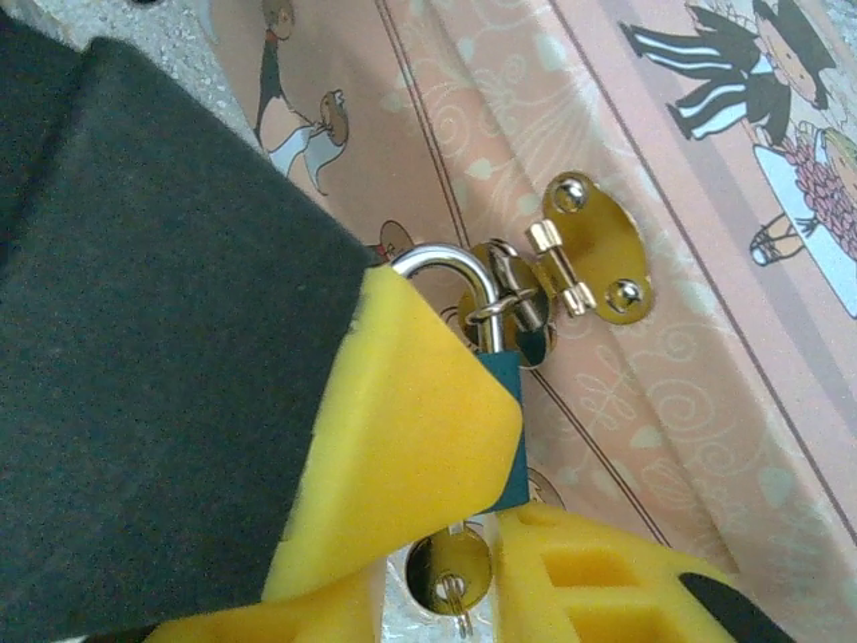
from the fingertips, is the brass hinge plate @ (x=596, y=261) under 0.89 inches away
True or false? False.
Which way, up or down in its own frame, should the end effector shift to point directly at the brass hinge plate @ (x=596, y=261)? To aim directly at the brass hinge plate @ (x=596, y=261), the end effector must shift, in its own frame, up.
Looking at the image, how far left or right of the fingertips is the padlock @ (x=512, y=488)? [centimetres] The lateral offset of the padlock @ (x=512, y=488) from the gripper fingertips is 1.1 centimetres to the right.
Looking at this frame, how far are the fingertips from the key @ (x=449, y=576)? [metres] Measured from the fingertips, the key @ (x=449, y=576) is 0.014 metres away.
